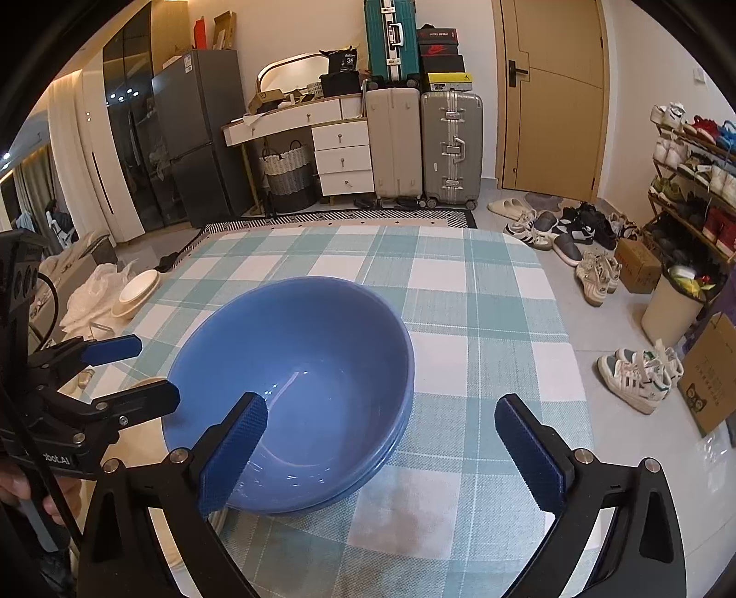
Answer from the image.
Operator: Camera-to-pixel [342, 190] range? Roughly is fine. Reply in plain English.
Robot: I'd estimate 1774 millimeters.
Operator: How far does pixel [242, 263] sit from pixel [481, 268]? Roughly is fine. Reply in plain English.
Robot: ~415 millimeters
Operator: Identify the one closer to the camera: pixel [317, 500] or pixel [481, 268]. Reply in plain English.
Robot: Pixel [317, 500] is closer to the camera.
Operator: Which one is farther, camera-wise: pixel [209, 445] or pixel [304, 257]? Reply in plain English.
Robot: I'd go with pixel [304, 257].
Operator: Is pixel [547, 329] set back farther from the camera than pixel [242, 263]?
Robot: No.
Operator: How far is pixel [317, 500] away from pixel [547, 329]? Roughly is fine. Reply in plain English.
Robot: I'd say 314 millimeters.
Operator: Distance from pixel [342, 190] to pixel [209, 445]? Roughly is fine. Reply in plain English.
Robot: 1943 millimeters or so.
